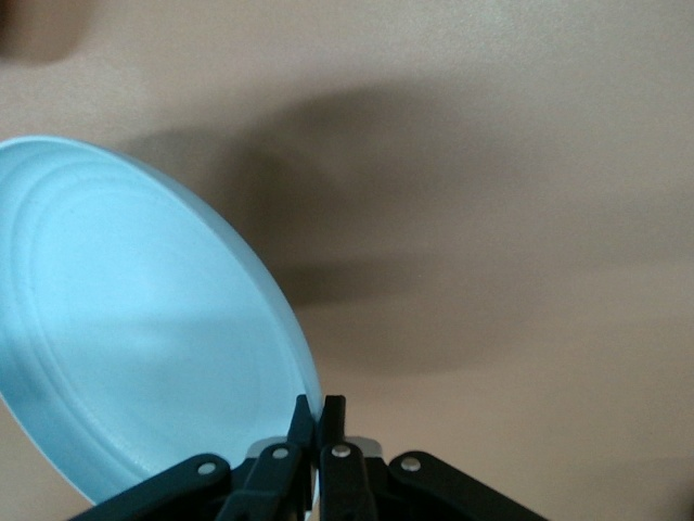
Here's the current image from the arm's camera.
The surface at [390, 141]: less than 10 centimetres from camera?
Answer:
nope
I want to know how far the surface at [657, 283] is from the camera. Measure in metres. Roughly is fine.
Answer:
The camera is 0.27 metres from the surface at [657, 283].
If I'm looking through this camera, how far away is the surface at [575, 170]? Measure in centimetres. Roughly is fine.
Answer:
About 24 centimetres from the camera.
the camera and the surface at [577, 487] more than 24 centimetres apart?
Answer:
yep
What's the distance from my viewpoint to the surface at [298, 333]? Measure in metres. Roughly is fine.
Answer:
0.15 metres, roughly.
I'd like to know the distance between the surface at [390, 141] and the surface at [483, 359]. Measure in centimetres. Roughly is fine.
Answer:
Roughly 17 centimetres in a straight line.
